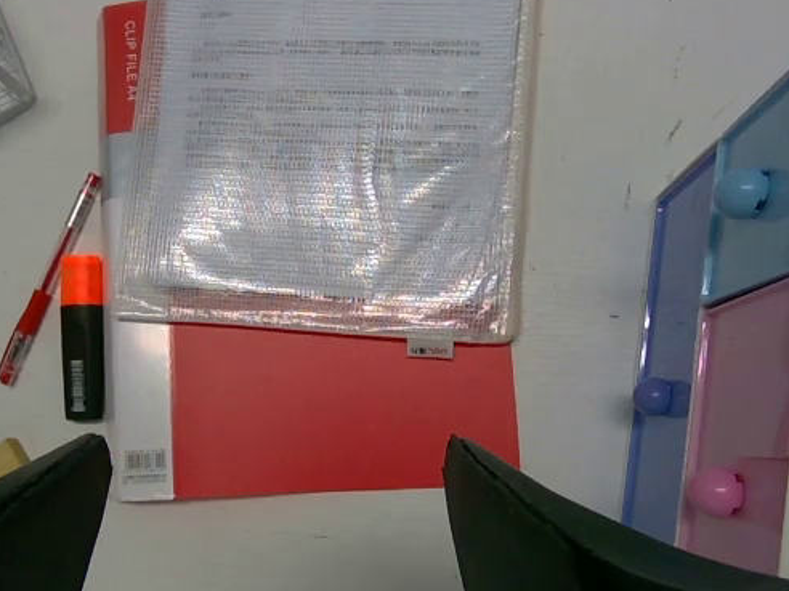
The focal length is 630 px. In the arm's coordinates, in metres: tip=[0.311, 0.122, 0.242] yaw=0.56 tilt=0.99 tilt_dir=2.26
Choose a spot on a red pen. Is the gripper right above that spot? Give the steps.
Red pen: at (29, 324)
Where the gripper would land: (366, 446)
Offset right in the image: about -0.220 m
Offset up in the image: about 0.077 m
Image right, in the arm's axes = (cos(yaw), sin(yaw)) = (cos(0.56), sin(0.56)) = (0.847, 0.531)
Image up, in the arm's axes = (-sin(yaw), cos(yaw)) = (-0.531, 0.847)
Move = offset right * image right + offset up * image up = -0.220 * (0.847, 0.531) + 0.077 * (-0.531, 0.847) = (-0.227, -0.052) m
Goal = tip + move = (0.311, 0.122) + (-0.227, -0.052) = (0.084, 0.070) m
Length of the move = sqrt((-0.227)^2 + (-0.052)^2) = 0.233 m
Lined up (within 0.02 m)? 0.233 >= 0.02, so no
